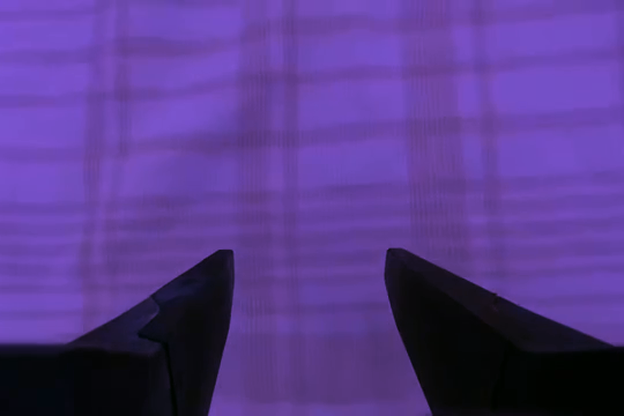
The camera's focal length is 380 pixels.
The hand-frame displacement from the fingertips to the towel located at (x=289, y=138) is one centimetre to the left, three centimetres up and five centimetres forward.
